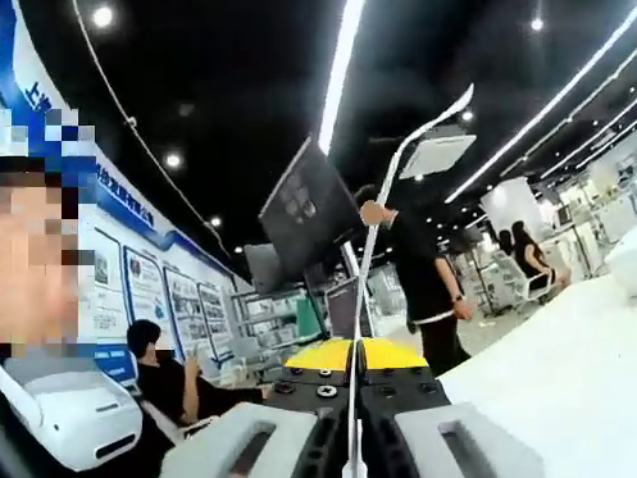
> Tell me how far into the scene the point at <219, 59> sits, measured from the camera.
about 5.7 ft
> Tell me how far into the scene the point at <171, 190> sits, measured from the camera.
about 9.9 ft
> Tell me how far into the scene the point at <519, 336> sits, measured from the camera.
about 2.1 ft
